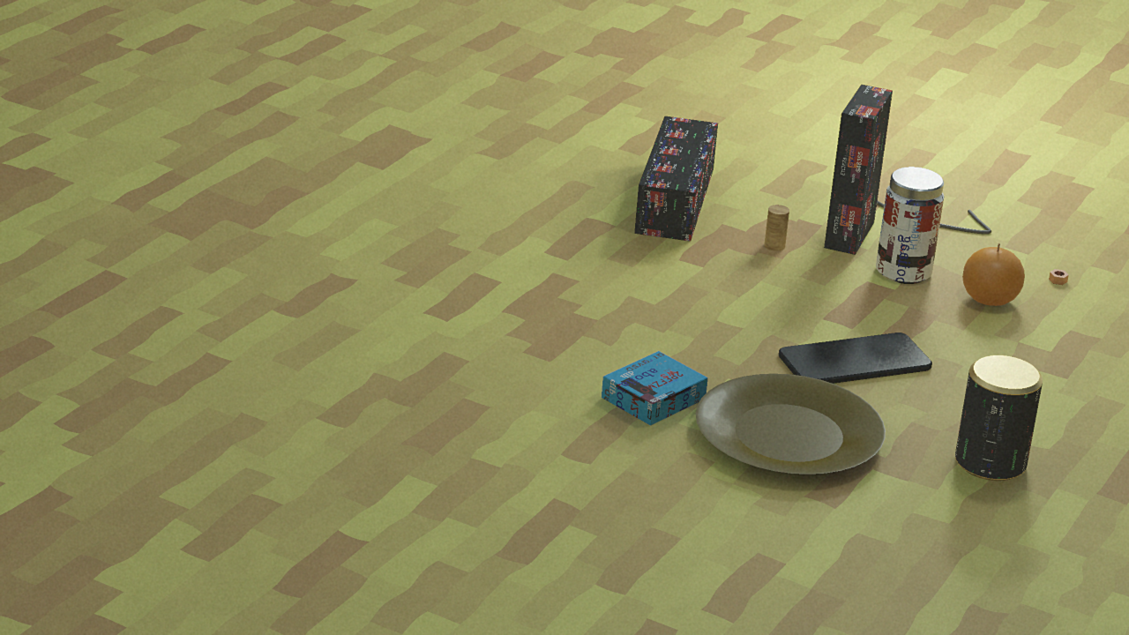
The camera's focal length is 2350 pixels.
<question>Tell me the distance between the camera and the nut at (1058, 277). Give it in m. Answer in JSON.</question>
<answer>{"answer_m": 2.78}</answer>
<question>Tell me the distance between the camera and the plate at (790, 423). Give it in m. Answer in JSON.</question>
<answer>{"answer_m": 2.46}</answer>
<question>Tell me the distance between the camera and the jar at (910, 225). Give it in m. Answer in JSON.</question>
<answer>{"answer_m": 2.72}</answer>
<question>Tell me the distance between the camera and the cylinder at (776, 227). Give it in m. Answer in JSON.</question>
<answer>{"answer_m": 2.80}</answer>
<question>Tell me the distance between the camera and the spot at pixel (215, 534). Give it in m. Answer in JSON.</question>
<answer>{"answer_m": 2.23}</answer>
